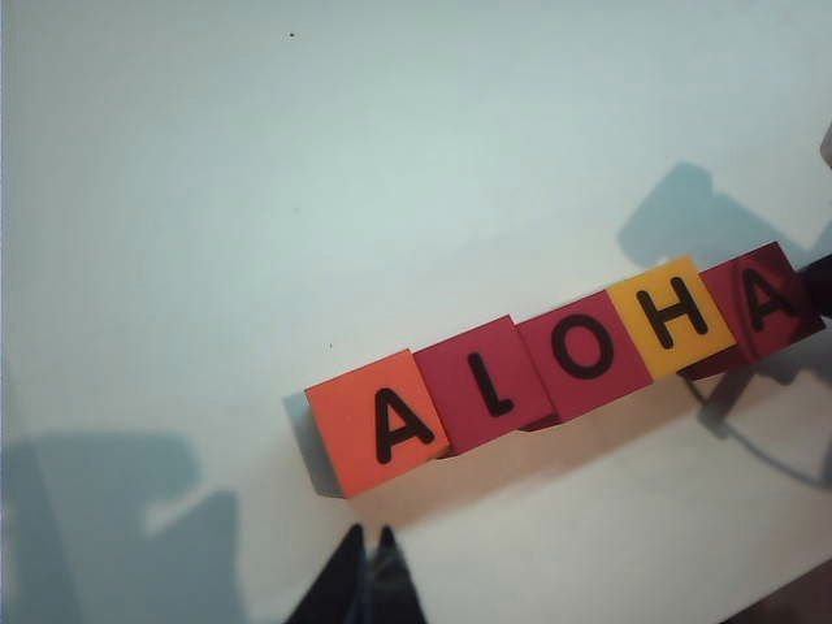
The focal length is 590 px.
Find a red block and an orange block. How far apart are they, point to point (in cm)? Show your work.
Red block: at (481, 377), depth: about 27.6 cm
Orange block: at (380, 425), depth: about 26.4 cm
Difference in the image plane: about 5.1 cm
Depth difference = 27.6 - 26.4 = 1.2 cm
Straight-line distance = sqrt(difference in the image plane^2 + depth difference^2) = sqrt(5.1^2 + 1.2^2) = 5.2 cm
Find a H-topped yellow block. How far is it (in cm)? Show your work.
Position in the image: (671, 317)
Edge pixels: (648, 270), (693, 360)
Size in pixels = sqrt((693 - 648)^2 + (360 - 270)^2) = 101 px
Real size: about 5.0 cm
Distance = focal length * real size / size in pixels = 590 * 5.0 / 101 = 29.2 cm
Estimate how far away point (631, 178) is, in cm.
37.9
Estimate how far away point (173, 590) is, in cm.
28.2
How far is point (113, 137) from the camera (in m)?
0.34
